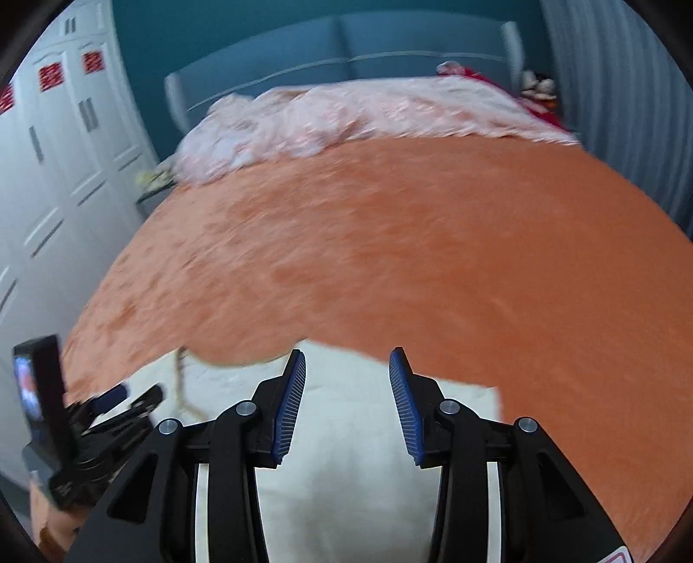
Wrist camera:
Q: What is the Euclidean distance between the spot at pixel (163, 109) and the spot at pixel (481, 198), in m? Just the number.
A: 1.786
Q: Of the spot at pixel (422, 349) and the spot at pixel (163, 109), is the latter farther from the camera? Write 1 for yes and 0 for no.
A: 1
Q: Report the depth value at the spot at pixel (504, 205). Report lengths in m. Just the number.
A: 0.410
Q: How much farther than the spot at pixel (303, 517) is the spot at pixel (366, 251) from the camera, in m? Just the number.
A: 0.237
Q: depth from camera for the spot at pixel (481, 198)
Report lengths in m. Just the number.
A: 0.435
